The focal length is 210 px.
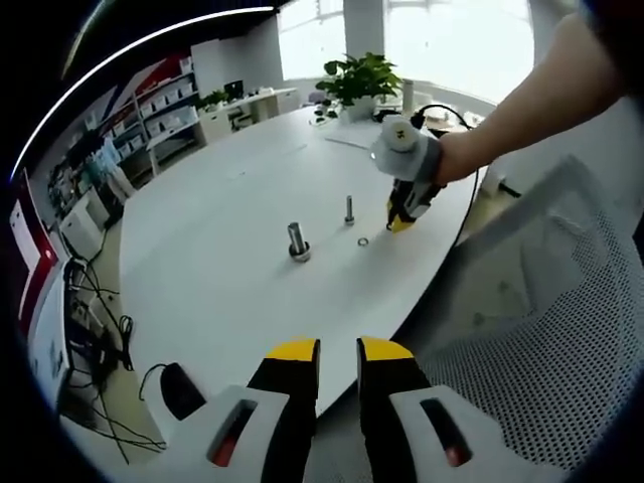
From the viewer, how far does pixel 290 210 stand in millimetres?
444

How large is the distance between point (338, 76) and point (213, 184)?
0.765 metres

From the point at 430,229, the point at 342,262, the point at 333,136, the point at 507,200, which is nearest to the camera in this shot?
the point at 342,262

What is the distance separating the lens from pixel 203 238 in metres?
0.407

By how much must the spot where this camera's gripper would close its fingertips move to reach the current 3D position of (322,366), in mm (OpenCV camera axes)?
(-13, 103, 111)

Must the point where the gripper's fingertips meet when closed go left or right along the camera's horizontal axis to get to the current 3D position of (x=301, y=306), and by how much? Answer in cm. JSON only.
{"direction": "left", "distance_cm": 4.6}

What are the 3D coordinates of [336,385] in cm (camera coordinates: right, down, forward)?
(0.2, 17.1, 21.7)

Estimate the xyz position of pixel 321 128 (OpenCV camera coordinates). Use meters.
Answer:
(-0.059, -0.516, 0.846)

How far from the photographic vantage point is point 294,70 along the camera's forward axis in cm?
307.8

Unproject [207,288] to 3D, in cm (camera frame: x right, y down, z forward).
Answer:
(-22.4, 7.7, 32.1)

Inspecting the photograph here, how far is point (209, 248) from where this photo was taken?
388 mm

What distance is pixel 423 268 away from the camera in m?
0.325

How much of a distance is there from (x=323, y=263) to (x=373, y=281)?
3.42 inches

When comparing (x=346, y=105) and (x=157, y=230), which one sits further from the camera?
(x=346, y=105)

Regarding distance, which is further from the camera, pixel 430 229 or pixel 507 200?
pixel 507 200

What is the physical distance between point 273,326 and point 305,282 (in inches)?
3.35

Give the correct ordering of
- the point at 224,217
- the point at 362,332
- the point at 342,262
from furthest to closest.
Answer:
the point at 224,217, the point at 342,262, the point at 362,332

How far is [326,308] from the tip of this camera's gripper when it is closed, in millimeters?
172

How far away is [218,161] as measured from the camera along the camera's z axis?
28.16 inches

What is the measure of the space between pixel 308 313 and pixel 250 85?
5866 millimetres

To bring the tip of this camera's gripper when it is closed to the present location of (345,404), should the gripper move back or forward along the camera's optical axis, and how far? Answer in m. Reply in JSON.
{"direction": "forward", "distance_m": 0.080}

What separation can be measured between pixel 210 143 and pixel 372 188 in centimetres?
296.0

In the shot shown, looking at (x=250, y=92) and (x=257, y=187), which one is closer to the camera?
(x=257, y=187)

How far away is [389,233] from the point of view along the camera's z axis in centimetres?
37.9

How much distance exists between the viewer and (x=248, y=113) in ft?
11.706

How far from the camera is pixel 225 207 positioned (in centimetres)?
48.0

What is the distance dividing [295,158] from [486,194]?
6.626 feet
